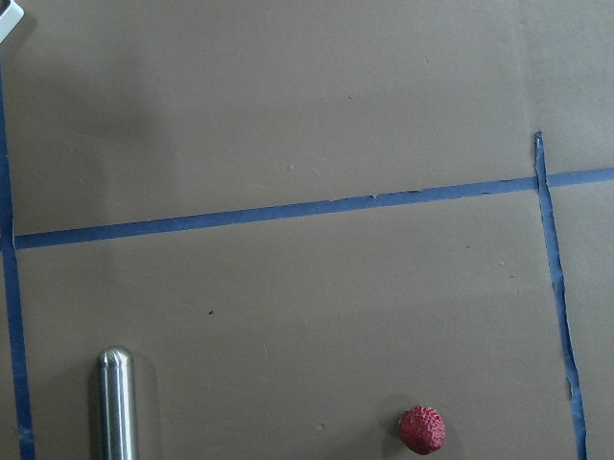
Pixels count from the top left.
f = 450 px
How far is point <182, 363> away from point <546, 218> in millimeters? Spell it out.
two hundred ninety-four millimetres

What's the distance to point <500, 43> from the camera position in millimeters? Spell it out.
three hundred fifty-one millimetres

the depth at point <492, 341> in millimeters? Spell it out.
three hundred thirty-five millimetres

Work out how far point <299, 368> is from the camera's viewpoint. Measure in millimeters. Spell it out.
three hundred twenty-four millimetres

If you measured straight from point <492, 341> to point <218, 417> with a ruler, what would you get in millimeters? Spell it out.
two hundred nine millimetres

What depth would a depth sensor at the camera report for point <52, 427> in millimeters? Spell it out.
three hundred eight millimetres

What depth does the camera see point <218, 417> at in millimeters? Spell it out.
three hundred seventeen millimetres

In three-dimensional space, how far apart are point <52, 427> and point <500, 43> in millimeters? Spell it out.
four hundred thirty-eight millimetres

